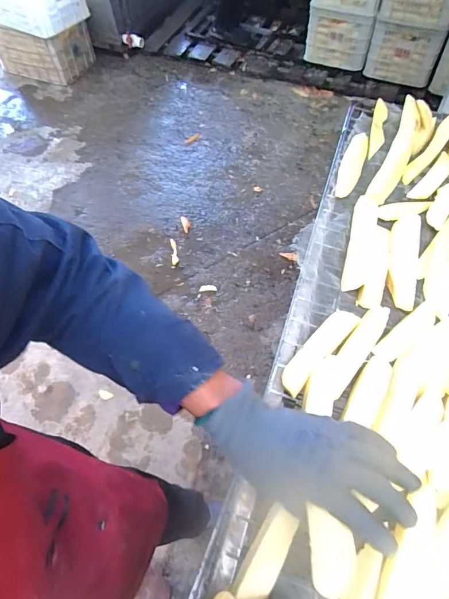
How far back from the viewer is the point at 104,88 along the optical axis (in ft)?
7.650

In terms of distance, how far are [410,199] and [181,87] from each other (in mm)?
2029

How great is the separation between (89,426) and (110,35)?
2259 mm

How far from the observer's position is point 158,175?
1945mm

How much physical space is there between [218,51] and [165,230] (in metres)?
1.368

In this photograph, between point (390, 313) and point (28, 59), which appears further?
point (28, 59)

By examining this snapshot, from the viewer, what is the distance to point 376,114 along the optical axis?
2.374 feet

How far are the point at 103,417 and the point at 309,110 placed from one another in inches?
72.83

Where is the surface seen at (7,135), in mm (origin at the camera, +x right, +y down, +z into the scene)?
(-1174, -882, 2133)

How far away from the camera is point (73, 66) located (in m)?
2.355

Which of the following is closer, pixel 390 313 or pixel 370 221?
pixel 390 313

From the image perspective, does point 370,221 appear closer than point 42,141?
Yes

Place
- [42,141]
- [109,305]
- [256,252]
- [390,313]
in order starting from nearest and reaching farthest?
[109,305]
[390,313]
[256,252]
[42,141]

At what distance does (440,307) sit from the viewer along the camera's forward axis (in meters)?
0.526

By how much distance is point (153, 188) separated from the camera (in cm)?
189.5

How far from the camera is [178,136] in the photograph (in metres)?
2.076

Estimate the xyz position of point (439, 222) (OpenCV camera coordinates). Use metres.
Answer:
(0.325, -0.116, 0.597)

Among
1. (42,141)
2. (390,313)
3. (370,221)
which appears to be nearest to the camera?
(390,313)

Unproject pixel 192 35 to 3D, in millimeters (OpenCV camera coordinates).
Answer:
(-196, -1587, 2380)

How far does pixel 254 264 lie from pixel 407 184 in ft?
3.286

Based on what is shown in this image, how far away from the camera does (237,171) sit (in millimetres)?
1939

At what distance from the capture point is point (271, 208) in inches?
69.58

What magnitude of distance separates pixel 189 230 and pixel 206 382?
145.2cm
